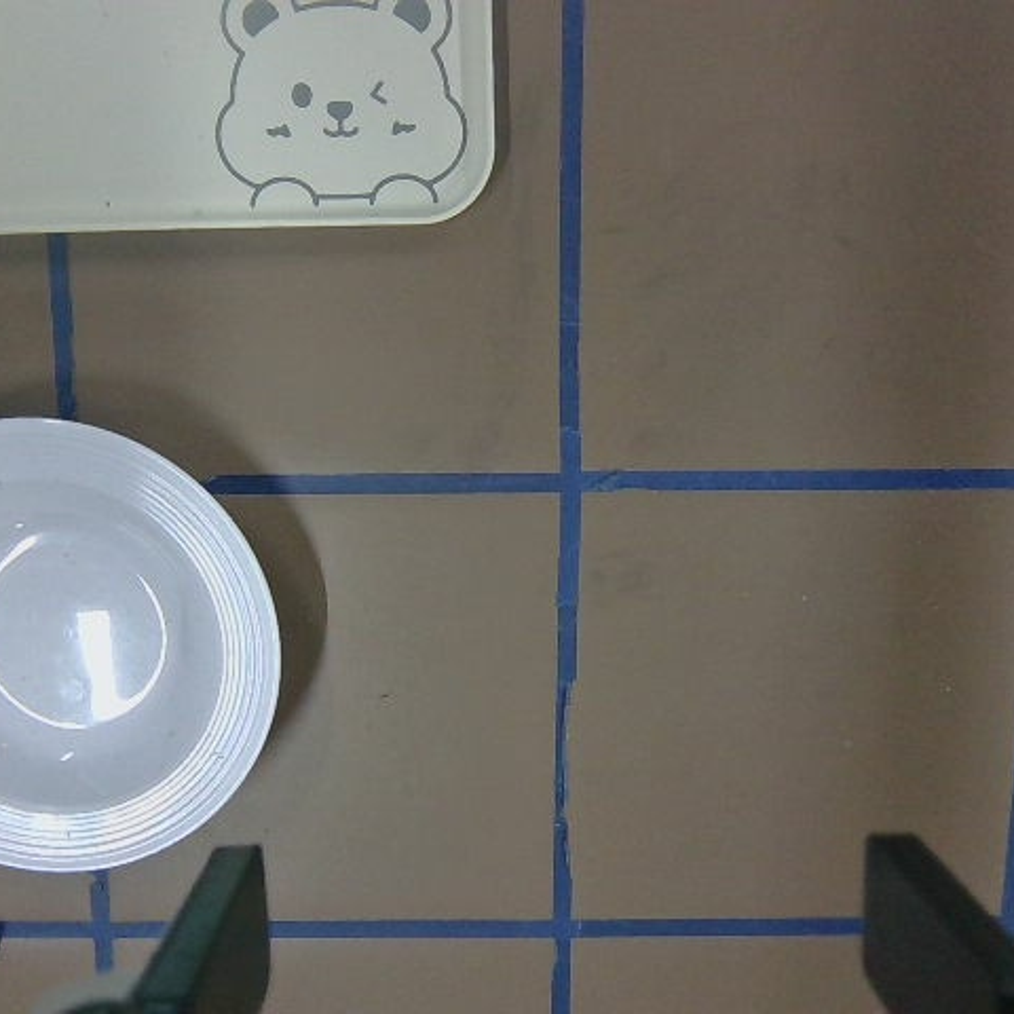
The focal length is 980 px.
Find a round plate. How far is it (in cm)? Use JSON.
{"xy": [47, 634], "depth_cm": 48.9}
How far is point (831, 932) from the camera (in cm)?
52.0
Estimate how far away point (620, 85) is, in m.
0.451
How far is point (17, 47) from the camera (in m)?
0.446
